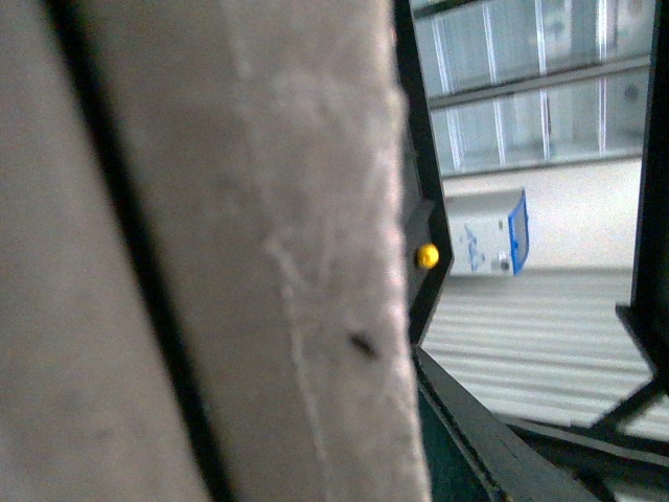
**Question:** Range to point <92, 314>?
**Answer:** Estimated at 5 centimetres.

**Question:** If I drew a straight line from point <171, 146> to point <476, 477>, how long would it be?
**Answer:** Roughly 7 centimetres in a straight line.

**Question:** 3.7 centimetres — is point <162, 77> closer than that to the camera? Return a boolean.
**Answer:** false

